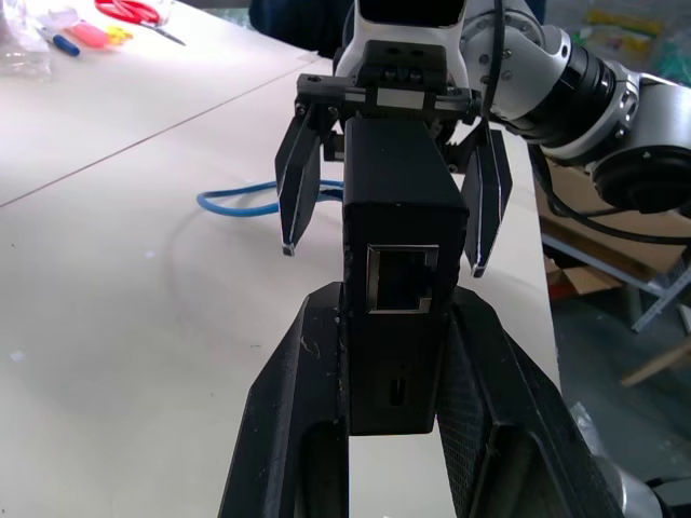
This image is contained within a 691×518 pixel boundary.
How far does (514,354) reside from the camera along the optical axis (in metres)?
0.071

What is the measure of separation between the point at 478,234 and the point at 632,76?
19.6 cm

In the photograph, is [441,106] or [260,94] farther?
[260,94]

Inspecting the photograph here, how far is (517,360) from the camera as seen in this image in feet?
0.231

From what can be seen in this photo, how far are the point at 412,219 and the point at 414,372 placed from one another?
0.100ft

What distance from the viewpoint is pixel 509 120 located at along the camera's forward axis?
0.260 meters

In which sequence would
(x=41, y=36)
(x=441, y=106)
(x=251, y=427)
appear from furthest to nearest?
1. (x=41, y=36)
2. (x=441, y=106)
3. (x=251, y=427)

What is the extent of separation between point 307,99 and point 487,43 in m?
0.118

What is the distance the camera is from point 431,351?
80 mm

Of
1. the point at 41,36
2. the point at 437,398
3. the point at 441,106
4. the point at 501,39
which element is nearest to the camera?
the point at 437,398

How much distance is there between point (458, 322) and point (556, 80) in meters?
0.217

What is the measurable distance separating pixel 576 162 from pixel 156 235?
0.273 m

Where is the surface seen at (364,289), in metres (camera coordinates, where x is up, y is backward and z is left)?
(-0.005, -0.075, -0.003)

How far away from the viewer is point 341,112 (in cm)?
17.1

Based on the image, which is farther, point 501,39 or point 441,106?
point 501,39

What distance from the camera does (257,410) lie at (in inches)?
2.47

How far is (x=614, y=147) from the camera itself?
0.837 ft

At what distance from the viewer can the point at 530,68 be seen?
23.3 cm

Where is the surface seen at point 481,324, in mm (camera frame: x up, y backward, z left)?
(-12, -77, -24)

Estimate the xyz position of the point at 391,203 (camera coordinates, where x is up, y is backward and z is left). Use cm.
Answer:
(0.9, -7.0, -0.7)

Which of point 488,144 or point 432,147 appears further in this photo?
point 488,144

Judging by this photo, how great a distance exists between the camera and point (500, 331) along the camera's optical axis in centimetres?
7.5

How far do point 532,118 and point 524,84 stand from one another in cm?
2.4
